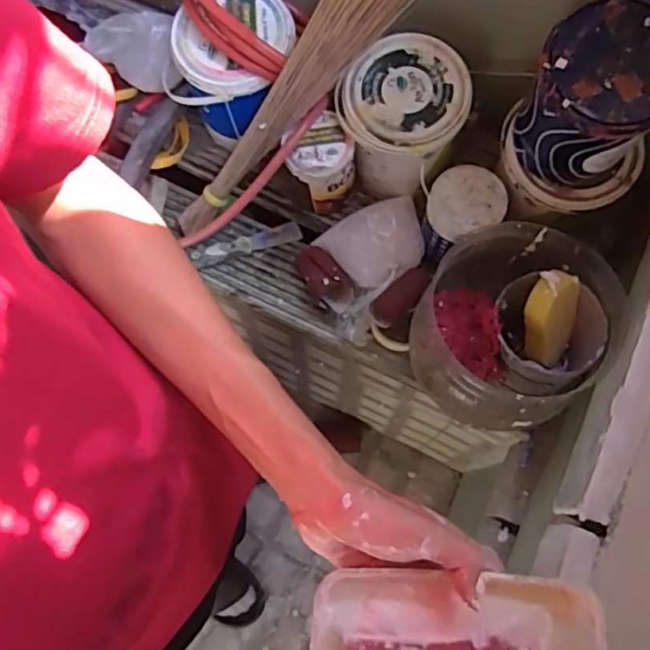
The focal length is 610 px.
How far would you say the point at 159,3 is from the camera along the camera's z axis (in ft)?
3.60

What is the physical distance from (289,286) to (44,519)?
703 millimetres

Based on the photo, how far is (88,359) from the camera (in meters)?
0.32

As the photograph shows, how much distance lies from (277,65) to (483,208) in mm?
341

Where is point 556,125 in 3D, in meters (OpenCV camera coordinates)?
(0.262, -0.226, 0.698)

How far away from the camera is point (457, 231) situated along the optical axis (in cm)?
85.6

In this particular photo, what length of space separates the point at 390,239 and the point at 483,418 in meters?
0.29

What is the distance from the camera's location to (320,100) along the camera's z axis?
883mm

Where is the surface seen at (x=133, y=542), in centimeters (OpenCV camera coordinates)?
(-11.9, 13.5, 37.8)

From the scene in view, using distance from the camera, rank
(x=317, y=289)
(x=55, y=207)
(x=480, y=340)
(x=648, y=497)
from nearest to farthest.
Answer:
(x=55, y=207)
(x=648, y=497)
(x=480, y=340)
(x=317, y=289)

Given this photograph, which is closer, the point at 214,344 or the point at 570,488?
the point at 214,344

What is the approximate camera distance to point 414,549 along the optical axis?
0.34 m

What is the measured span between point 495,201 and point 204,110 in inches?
17.99

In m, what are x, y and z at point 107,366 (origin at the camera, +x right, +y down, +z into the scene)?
(-0.119, 0.023, 0.333)

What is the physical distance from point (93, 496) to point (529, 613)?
262mm

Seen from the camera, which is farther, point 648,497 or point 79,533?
point 648,497

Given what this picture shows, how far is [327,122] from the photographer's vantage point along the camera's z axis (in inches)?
35.26

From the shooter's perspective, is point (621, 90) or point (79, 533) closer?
point (79, 533)

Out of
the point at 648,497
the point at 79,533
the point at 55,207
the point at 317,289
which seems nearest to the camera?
the point at 79,533

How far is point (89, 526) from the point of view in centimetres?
34.0

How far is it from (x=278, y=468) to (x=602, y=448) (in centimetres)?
42.8

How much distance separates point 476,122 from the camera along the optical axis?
103.4 centimetres

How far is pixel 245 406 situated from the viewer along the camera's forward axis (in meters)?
0.37
